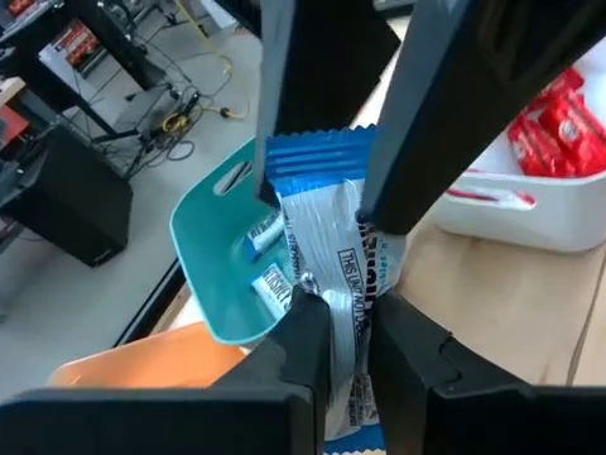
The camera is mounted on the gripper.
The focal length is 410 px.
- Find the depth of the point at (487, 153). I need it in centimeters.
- roughly 34.4cm
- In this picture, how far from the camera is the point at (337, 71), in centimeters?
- roughly 11.3cm
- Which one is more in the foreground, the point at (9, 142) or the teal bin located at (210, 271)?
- the teal bin located at (210, 271)
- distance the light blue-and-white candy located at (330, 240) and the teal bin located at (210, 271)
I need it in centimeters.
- roughly 28.8cm
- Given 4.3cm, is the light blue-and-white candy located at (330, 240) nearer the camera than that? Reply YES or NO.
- NO
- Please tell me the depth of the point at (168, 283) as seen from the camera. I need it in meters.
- roughly 0.437m
